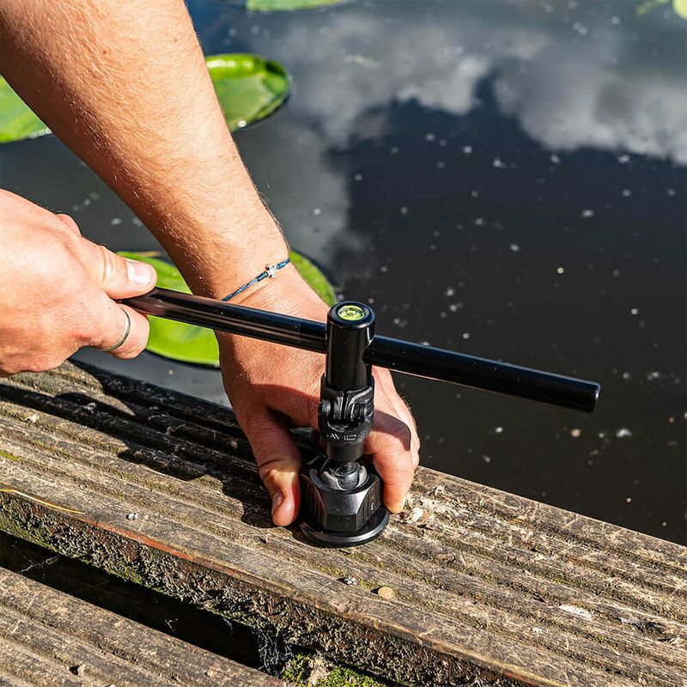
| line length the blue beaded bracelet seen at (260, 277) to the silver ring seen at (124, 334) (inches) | 4.8 |
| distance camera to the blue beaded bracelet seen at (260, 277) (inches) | 34.6 |
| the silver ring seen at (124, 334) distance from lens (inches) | 31.2 |
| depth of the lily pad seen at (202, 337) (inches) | 47.8 |
